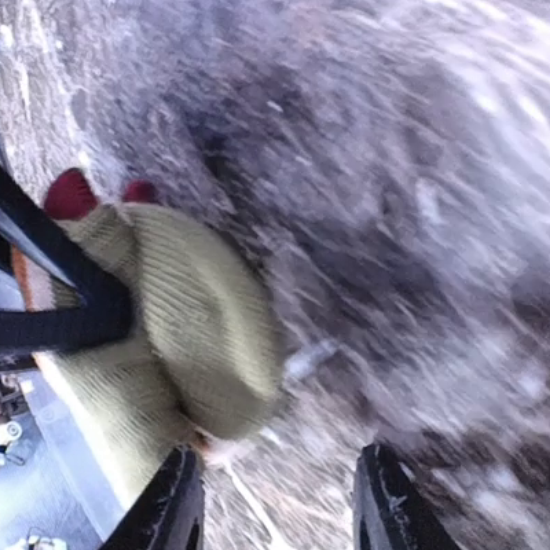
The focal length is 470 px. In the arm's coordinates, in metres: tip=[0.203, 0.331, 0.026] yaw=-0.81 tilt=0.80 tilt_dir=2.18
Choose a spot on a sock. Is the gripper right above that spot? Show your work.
Sock: pixel (201, 333)
Going straight down, the gripper lands at: (328, 453)
Gap right in the picture ≈ -0.029 m
Gap up in the picture ≈ 0.026 m
Picture right, in the arm's axes = (cos(yaw), sin(yaw)) = (cos(-0.81), sin(-0.81)) = (0.689, -0.724)
Picture up, in the arm's axes = (-sin(yaw), cos(yaw)) = (0.724, 0.689)
Move = gap right · picture right + gap up · picture up = -0.029 · (0.689, -0.724) + 0.026 · (0.724, 0.689) = (-0.001, 0.039) m
New position = tip + move = (0.203, 0.331) + (-0.001, 0.039) = (0.202, 0.370) m
Distance to move = √((-0.001)² + 0.039²) = 0.039 m
Lined up (within 0.02 m)? 0.039 ≥ 0.02, so no
